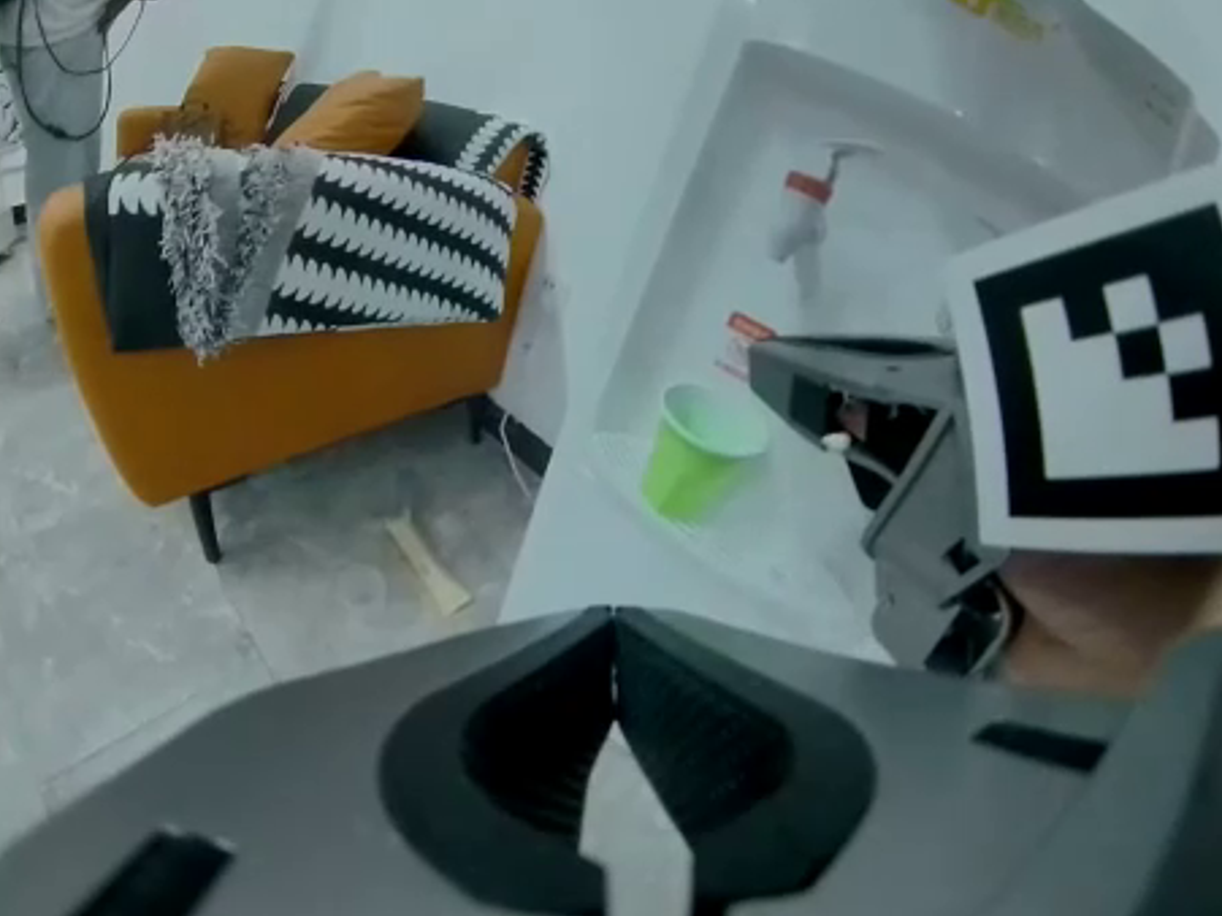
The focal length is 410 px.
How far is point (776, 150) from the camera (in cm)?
21.5
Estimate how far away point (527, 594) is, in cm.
45.6
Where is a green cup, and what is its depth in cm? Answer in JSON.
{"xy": [684, 464], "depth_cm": 25.8}
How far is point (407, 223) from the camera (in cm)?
43.9
